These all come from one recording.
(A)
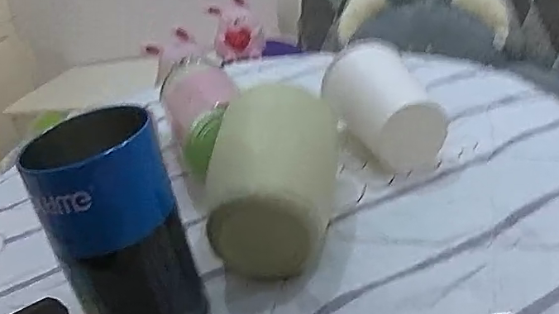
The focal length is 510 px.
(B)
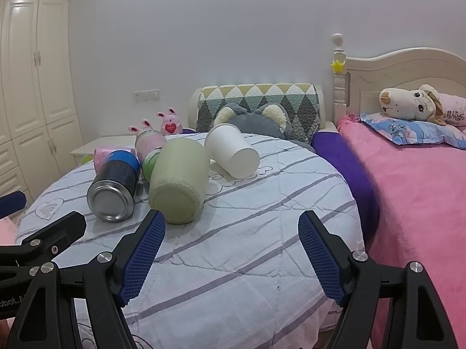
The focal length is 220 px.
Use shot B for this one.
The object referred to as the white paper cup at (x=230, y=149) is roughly 4.2 in long.
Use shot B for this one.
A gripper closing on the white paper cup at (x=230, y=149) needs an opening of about 2.3 in.
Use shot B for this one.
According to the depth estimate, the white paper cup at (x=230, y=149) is 12.7 in from the camera.
